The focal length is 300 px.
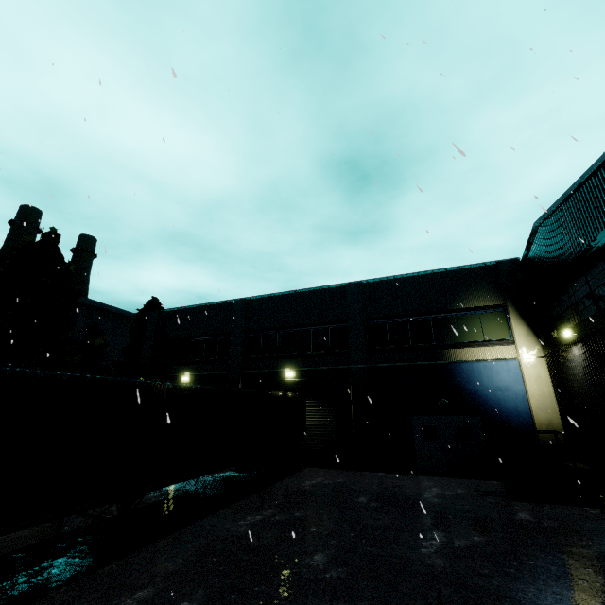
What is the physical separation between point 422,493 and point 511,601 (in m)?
6.58

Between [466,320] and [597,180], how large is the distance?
8185 millimetres

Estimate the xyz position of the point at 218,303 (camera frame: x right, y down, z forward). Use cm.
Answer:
(-606, 10, 2191)

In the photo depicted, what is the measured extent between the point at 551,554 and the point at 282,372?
13667mm

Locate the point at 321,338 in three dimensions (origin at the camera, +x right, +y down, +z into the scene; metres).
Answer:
(1.17, 2.20, 18.28)

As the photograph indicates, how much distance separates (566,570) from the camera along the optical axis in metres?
5.86

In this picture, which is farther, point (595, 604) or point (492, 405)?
point (492, 405)

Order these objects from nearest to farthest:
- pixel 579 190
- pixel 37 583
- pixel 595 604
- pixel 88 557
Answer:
pixel 595 604
pixel 37 583
pixel 88 557
pixel 579 190

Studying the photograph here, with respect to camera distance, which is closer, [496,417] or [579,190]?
[579,190]

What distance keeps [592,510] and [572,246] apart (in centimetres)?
850

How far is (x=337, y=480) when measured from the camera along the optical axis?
13062mm

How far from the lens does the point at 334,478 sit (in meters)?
13.4

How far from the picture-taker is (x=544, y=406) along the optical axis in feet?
43.2

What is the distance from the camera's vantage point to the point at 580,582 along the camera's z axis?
5449mm

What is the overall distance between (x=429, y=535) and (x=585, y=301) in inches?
371

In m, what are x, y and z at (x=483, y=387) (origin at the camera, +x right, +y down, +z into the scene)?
(8.61, 4.02, 14.38)

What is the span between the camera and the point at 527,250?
1452 cm

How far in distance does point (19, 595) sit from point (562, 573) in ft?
32.0

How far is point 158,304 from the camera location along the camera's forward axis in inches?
1084

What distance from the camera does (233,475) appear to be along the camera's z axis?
14.0 metres

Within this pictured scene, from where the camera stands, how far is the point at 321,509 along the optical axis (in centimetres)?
932

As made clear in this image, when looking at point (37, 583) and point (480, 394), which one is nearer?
point (37, 583)

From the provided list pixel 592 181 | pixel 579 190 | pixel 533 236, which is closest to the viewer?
pixel 592 181
